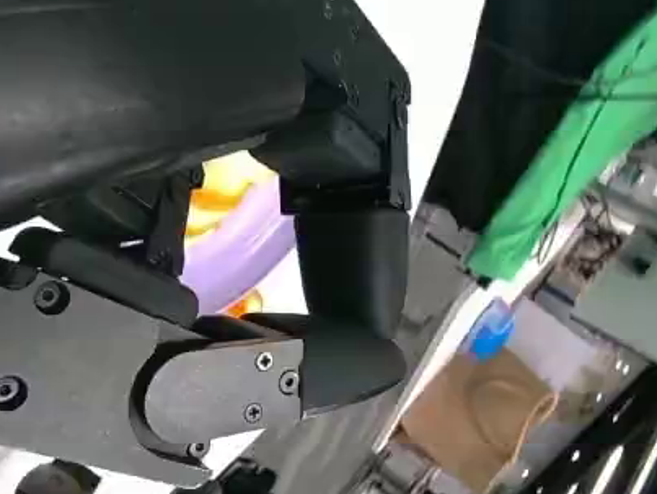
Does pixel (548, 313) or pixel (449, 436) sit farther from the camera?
pixel (548, 313)

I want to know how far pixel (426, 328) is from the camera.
1.3 m

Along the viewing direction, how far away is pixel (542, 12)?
0.8 m

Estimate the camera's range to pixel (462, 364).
1.5 m

